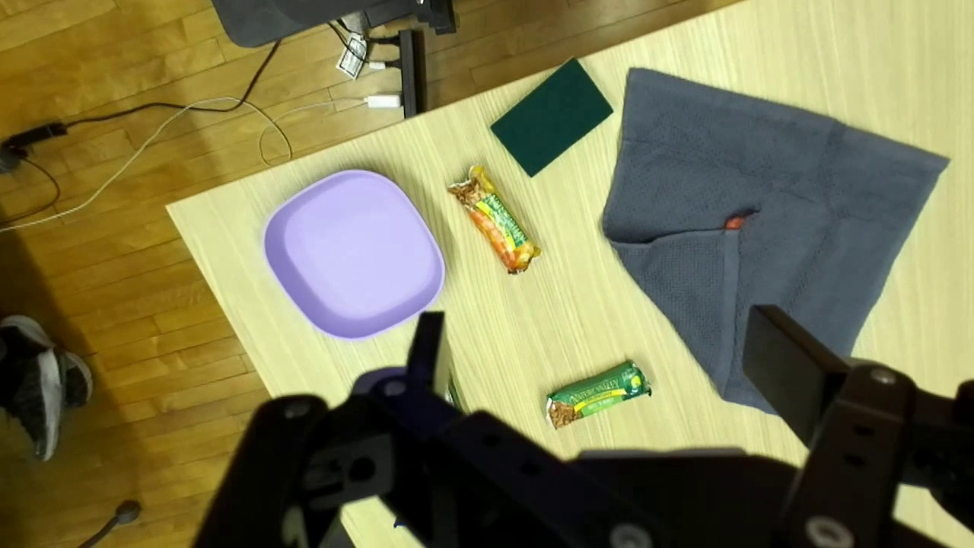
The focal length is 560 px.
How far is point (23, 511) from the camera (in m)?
1.75
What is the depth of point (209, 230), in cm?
64.2
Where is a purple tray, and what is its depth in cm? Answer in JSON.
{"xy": [354, 246], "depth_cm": 64.2}
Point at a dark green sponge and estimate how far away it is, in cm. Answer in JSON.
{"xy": [553, 116], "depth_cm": 56.9}
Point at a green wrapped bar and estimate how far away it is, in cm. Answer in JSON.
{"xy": [599, 393], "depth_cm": 67.7}
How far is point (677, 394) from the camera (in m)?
0.70
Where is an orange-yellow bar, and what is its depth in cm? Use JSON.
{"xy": [496, 221], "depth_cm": 60.0}
